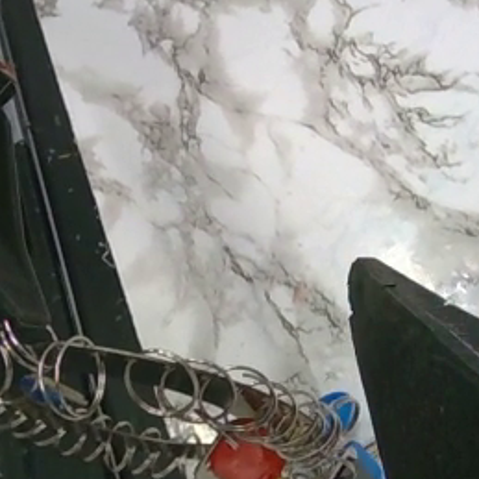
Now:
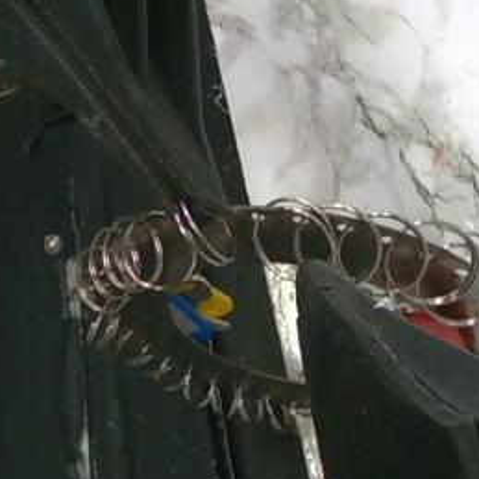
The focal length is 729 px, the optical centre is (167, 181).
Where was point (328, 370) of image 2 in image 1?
on the gripper
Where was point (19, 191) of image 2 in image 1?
out of view
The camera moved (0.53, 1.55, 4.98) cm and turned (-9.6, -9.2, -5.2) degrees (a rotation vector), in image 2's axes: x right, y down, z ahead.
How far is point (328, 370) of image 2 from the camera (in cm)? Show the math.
In image 1: it moves with the camera, so can't triangulate
Depth by eye ≈ 11.6 cm
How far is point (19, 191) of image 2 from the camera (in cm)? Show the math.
In image 1: out of view, so can't triangulate
Depth by eye ≈ 44.2 cm
